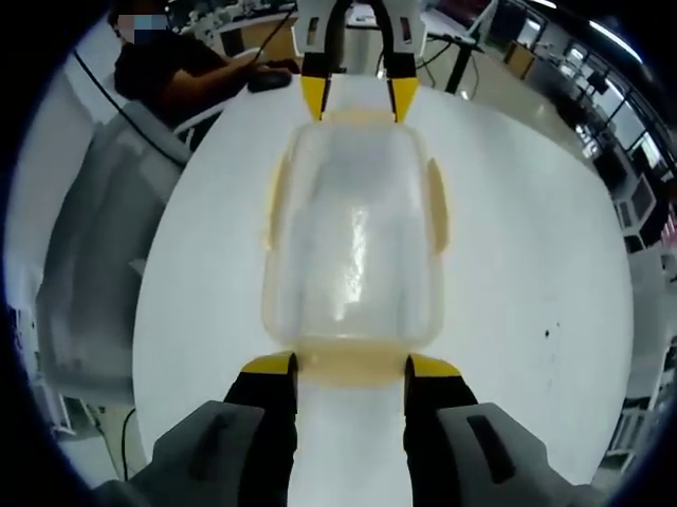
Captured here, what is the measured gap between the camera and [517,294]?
0.228 metres

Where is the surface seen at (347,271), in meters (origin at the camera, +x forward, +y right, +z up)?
(0.184, 0.000, -0.012)

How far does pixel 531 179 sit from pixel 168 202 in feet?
2.050

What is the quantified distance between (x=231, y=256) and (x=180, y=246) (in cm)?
8.6

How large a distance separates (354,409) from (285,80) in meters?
0.557

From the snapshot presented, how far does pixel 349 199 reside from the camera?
7.75 inches

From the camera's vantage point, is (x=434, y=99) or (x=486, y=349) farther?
(x=434, y=99)

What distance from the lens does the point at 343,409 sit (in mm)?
187

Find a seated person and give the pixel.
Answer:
(169, 70)

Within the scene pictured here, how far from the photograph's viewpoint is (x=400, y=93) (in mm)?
137

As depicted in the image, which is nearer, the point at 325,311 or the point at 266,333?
the point at 325,311

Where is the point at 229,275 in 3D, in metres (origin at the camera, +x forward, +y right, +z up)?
(0.226, -0.133, -0.021)

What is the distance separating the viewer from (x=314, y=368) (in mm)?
110

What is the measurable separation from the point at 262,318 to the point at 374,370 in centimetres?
14.1

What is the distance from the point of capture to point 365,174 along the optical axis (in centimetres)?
20.1

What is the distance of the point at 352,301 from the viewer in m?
0.179

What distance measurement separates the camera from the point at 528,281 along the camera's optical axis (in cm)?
23.4

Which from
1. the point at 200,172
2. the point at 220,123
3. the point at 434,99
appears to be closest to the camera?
the point at 200,172
